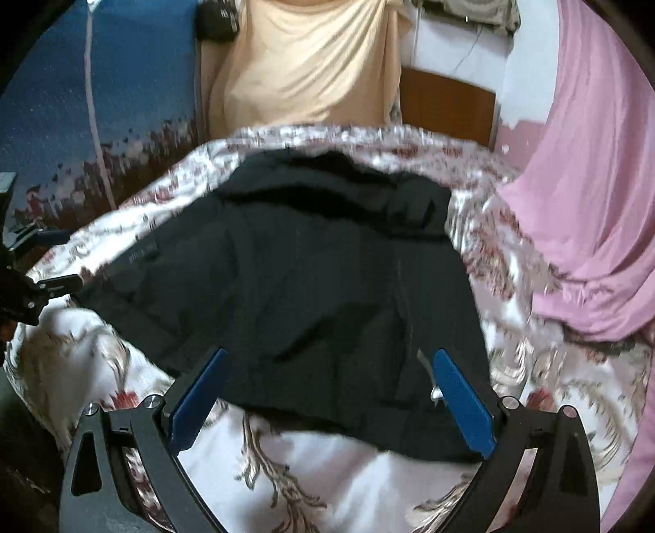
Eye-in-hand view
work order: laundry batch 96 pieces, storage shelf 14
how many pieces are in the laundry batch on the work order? 96 pieces
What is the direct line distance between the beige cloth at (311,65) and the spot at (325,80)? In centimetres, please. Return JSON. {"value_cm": 15.1}
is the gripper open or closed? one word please open
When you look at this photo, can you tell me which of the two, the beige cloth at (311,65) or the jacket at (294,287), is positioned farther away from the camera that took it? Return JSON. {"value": "beige cloth"}
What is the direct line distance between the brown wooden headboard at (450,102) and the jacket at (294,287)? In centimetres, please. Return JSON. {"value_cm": 176.2}
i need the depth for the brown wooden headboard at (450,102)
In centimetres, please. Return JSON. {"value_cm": 125.5}
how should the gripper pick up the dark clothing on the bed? pinch a fold of the fabric firmly and lift slowly so it doesn't drag the bedding along.
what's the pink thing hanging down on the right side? a draped pink cloth
